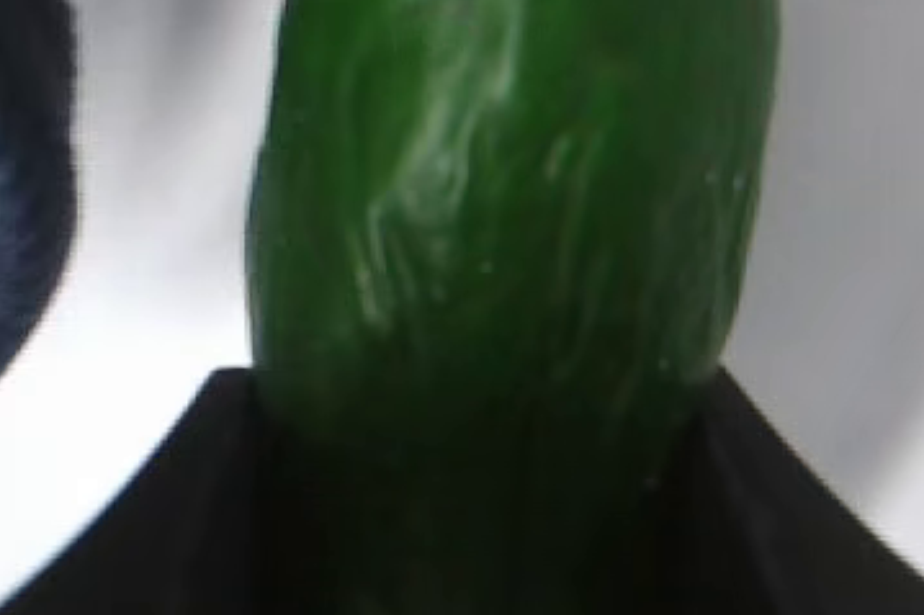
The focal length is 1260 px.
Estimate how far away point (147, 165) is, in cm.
21.7
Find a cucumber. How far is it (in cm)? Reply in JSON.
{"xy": [505, 191], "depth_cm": 8.8}
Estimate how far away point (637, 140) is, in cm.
8.9
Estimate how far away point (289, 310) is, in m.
0.10
